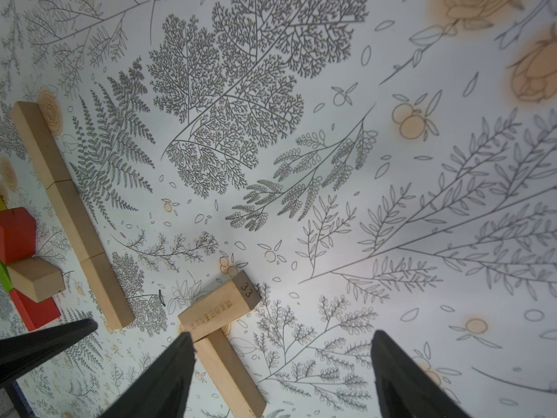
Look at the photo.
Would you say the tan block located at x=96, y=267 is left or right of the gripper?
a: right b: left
b
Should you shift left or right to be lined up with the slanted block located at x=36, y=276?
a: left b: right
a
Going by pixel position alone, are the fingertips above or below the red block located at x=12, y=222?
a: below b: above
a
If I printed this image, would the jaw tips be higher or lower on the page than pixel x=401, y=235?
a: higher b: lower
b
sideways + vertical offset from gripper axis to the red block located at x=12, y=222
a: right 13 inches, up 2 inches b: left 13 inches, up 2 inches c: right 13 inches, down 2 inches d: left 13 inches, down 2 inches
d
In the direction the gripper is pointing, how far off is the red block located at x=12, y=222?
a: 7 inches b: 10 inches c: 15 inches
a
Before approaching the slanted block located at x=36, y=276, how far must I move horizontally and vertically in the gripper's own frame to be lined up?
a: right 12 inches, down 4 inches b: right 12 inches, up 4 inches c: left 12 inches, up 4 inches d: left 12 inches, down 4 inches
d
